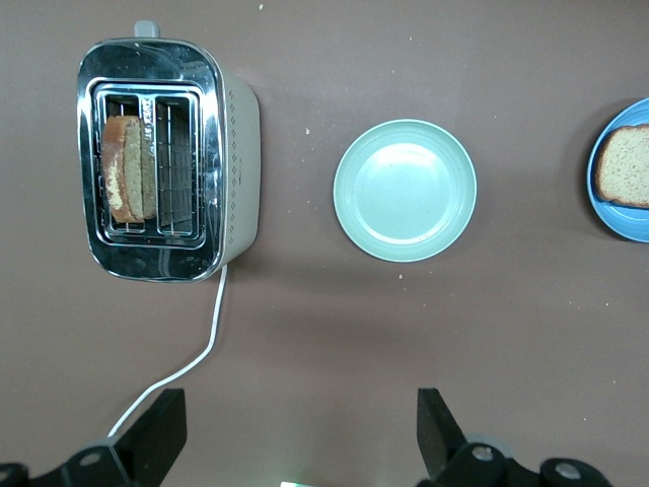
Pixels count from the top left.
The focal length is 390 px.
(1) Laying a cloth over one half of the frame, right or left, which half leaves the toaster covered?
A) right
B) left
Solution: B
(2) Cropping away the half of the image with the toaster, which half would be kept, left or right?
A) left
B) right
Solution: B
(3) Turning the camera which way, left or right, would succeed in moving the blue plate near [630, 222] toward the centre of the frame?
A) left
B) right
Solution: B
